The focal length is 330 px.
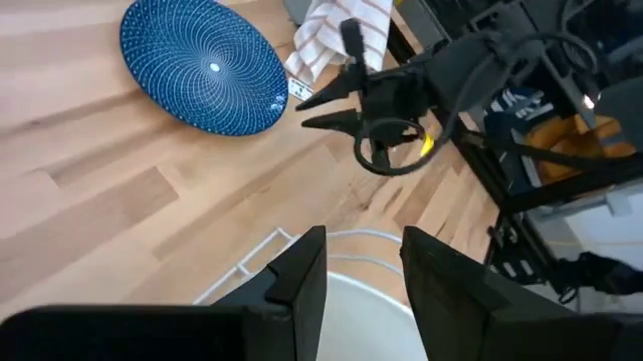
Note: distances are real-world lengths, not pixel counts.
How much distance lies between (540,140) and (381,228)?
58.04 inches

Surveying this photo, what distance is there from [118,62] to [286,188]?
0.807ft

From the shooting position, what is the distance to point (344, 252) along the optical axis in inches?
18.34

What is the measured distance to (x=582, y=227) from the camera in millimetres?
2890

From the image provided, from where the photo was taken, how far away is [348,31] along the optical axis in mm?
333

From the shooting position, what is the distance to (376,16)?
54.8 centimetres

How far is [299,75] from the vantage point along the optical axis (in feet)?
1.767

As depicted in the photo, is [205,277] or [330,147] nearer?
[205,277]

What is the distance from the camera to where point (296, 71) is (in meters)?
0.534

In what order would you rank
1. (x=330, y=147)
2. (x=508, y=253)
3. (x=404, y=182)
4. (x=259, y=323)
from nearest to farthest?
(x=259, y=323) → (x=330, y=147) → (x=404, y=182) → (x=508, y=253)

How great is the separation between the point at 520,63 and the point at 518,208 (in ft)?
1.881

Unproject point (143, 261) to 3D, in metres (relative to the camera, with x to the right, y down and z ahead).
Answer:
(-0.174, 0.075, 0.310)

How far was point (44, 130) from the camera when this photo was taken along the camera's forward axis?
30.0 centimetres

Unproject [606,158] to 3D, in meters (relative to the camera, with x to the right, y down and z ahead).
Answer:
(0.570, -0.050, 0.650)

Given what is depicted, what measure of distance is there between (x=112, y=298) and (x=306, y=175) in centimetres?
27.5

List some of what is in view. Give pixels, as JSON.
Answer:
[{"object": "white plate", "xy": [351, 307]}]

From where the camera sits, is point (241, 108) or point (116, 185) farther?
point (241, 108)

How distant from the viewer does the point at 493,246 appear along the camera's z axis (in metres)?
0.739
